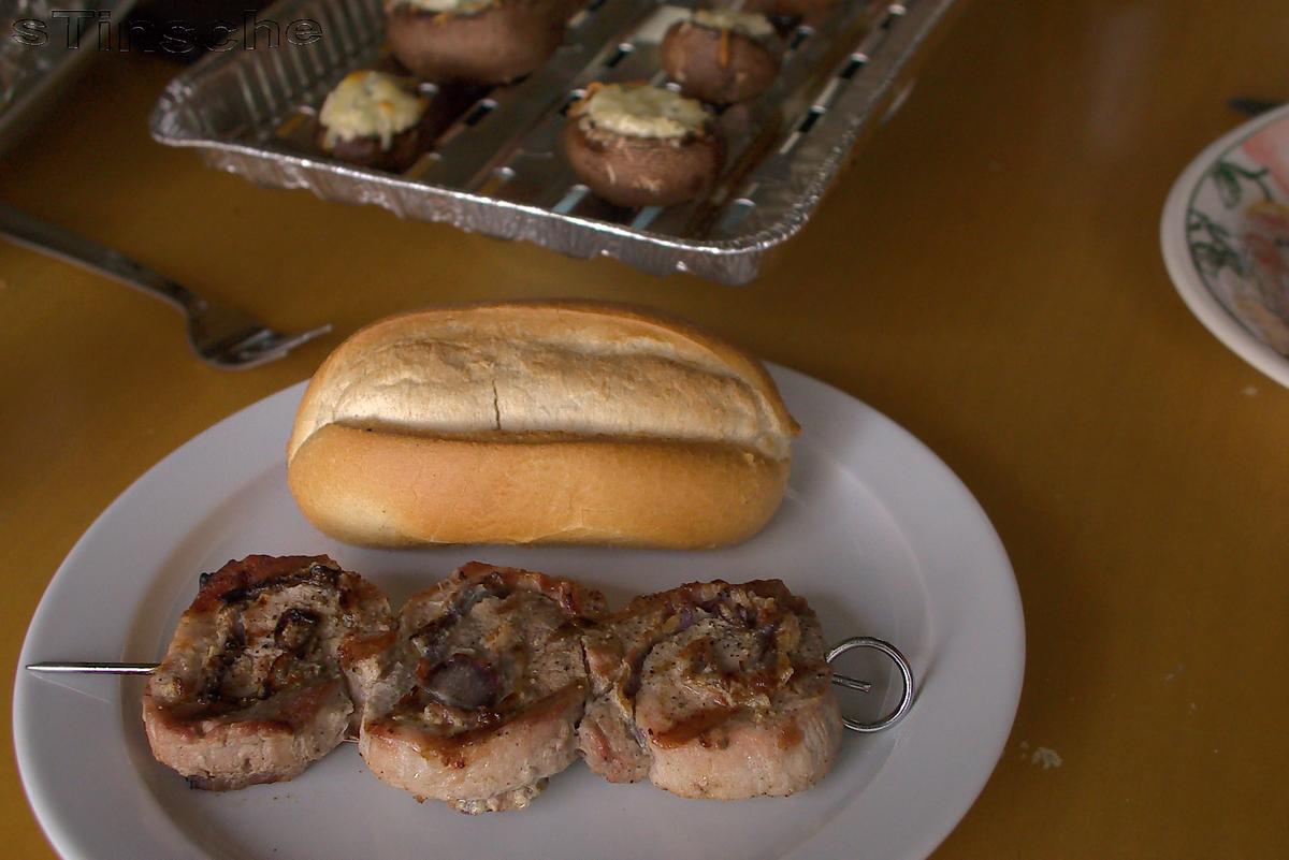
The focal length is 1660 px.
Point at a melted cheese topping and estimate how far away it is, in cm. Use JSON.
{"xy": [643, 112], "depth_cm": 62.0}
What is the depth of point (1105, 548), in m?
0.526
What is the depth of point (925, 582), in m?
0.496
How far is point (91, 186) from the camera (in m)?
0.696
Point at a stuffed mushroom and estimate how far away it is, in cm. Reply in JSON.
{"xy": [642, 144], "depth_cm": 60.8}
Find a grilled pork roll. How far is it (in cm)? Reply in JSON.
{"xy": [711, 693], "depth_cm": 44.5}
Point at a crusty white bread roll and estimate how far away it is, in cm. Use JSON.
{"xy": [539, 431], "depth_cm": 50.1}
